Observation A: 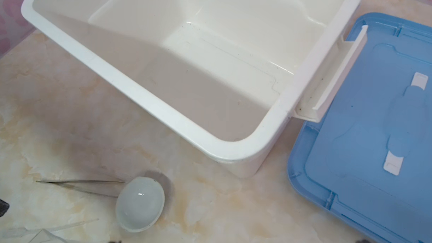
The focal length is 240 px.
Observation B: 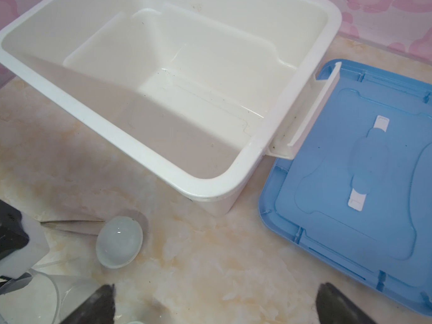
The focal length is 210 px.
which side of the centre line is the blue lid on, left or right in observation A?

right

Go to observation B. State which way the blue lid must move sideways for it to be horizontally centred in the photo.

left

